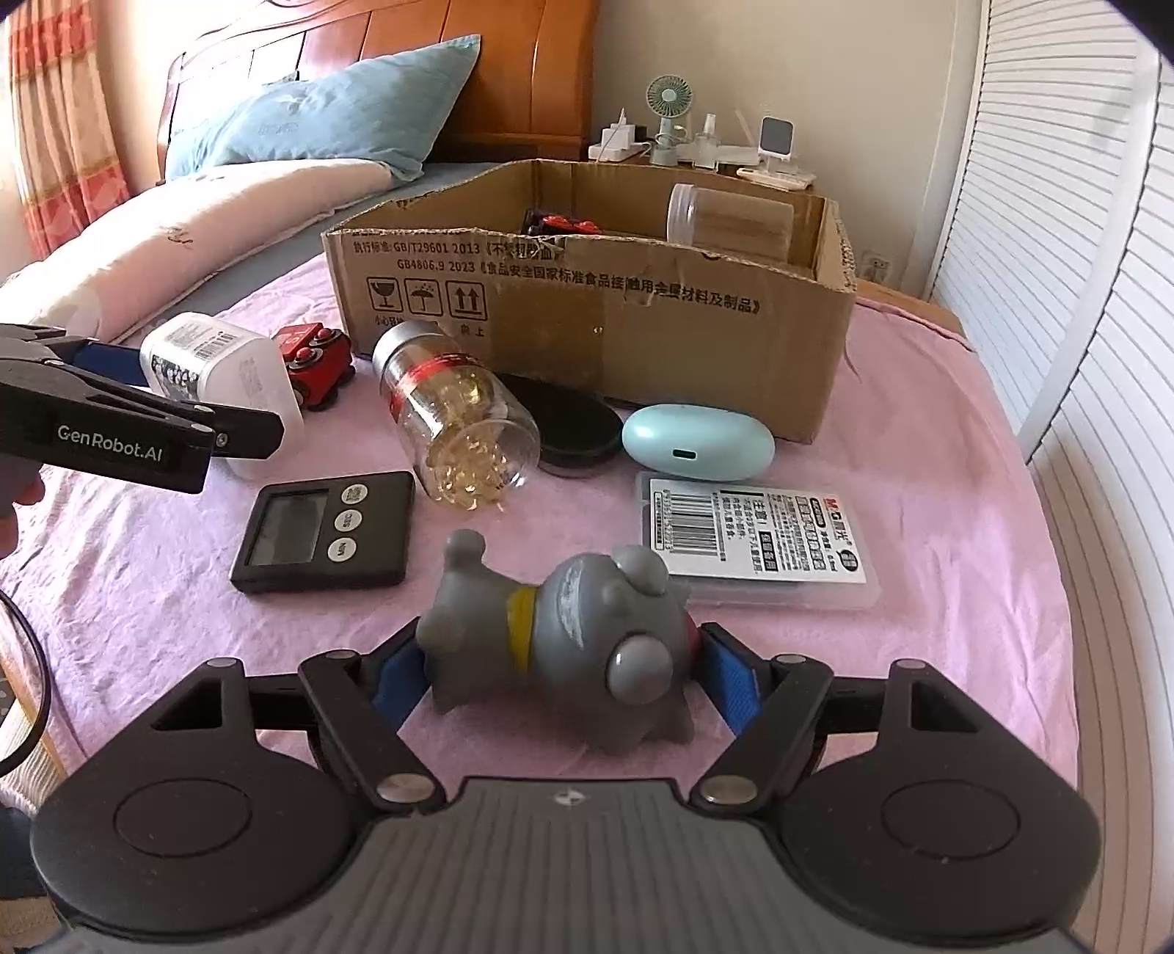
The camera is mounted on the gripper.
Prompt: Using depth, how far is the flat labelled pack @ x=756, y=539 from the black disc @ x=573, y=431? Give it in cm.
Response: 8.4cm

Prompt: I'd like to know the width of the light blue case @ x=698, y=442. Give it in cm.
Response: 2.6cm

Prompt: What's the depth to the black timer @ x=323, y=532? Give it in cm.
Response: 18.2cm

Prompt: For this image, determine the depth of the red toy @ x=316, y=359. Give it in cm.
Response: 23.9cm

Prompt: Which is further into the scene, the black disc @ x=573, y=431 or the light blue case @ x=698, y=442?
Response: the black disc

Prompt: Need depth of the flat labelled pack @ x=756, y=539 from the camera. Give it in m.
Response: 0.180m

